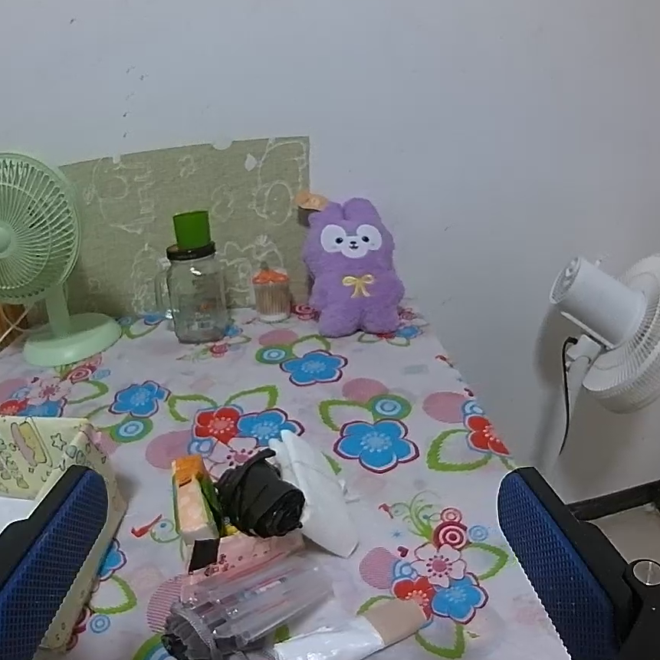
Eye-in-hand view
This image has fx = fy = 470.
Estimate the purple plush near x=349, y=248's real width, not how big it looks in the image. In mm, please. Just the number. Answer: 123
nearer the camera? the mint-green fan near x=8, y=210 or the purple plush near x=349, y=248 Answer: mint-green fan
